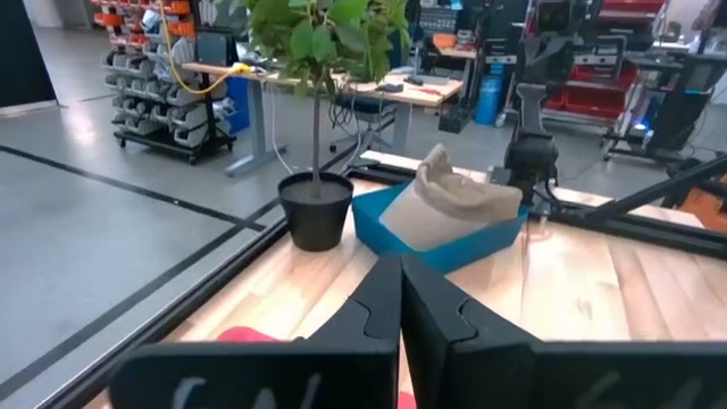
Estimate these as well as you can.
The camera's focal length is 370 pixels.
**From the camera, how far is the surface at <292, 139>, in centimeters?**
About 369cm from the camera.

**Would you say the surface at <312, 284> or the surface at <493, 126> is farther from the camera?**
The surface at <493, 126> is farther.

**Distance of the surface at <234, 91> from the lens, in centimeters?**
The camera is 351cm from the surface at <234, 91>.

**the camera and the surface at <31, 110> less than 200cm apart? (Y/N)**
N

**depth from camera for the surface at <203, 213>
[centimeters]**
The surface at <203, 213> sits about 242cm away.

